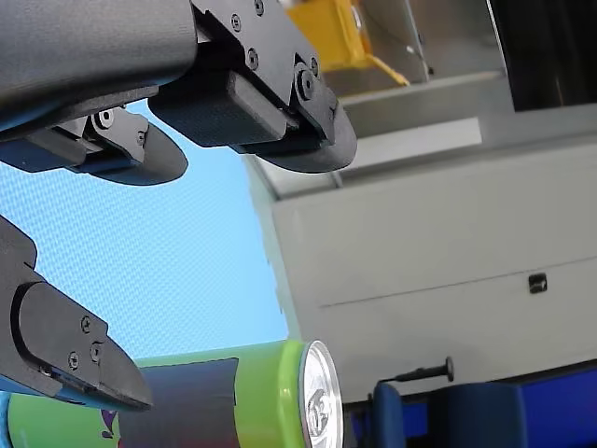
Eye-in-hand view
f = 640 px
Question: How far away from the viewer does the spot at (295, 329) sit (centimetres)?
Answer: The spot at (295, 329) sits about 274.6 cm away.

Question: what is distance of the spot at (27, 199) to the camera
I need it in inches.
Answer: Approximately 12.2 in.

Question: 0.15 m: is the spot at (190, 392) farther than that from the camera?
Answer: yes

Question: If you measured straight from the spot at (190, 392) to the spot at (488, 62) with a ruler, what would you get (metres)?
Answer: 2.525 m

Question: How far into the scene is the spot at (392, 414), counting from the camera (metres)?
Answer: 2.216 m.

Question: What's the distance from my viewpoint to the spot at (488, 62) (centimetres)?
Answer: About 236.6 cm from the camera.

